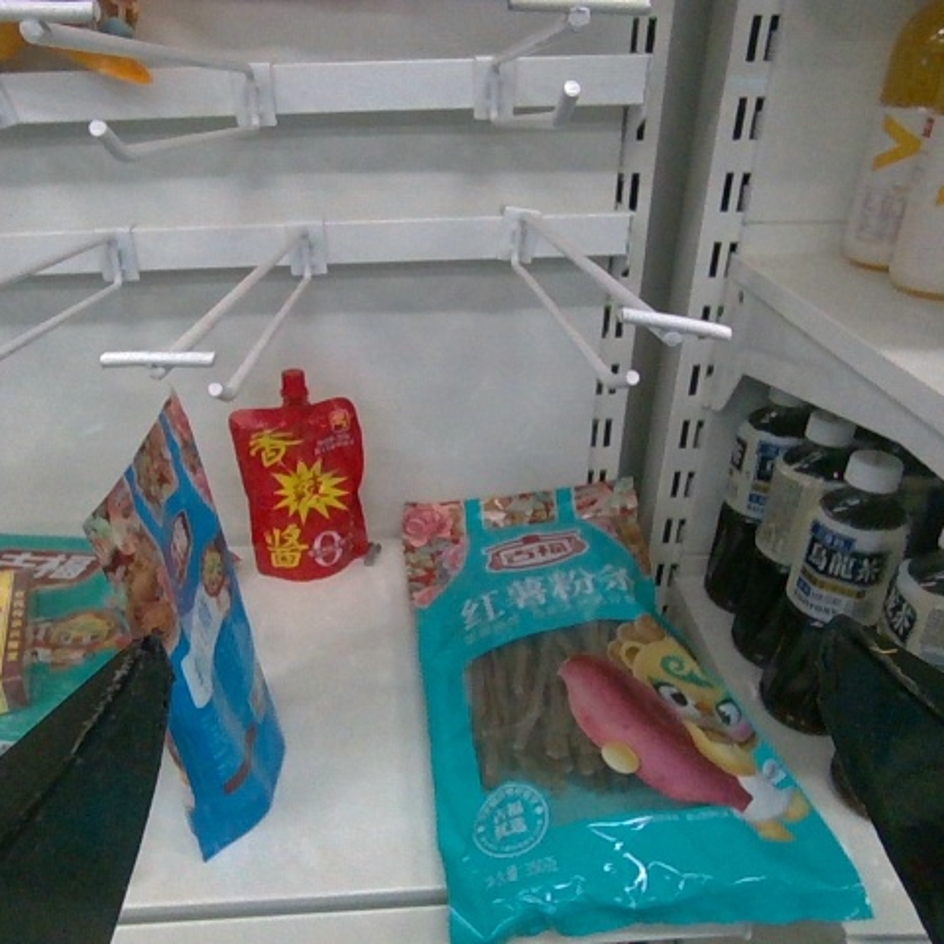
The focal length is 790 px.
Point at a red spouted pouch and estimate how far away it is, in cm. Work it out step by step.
Position in the image: (297, 451)
Endpoints: (245, 485), (363, 462)
Apparent size = sqrt((363 - 245)**2 + (485 - 462)**2) = 120 px
Real size ~ 9.4 cm
Distance = focal length * real size / apparent size = 790 * 9.4 / 120 = 61.9 cm
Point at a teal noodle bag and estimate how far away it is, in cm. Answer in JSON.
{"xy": [612, 797], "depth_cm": 41.0}
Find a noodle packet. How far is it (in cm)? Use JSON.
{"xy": [158, 541], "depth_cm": 37.4}
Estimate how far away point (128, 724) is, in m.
0.084
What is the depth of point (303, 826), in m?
0.445
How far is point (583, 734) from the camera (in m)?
0.444
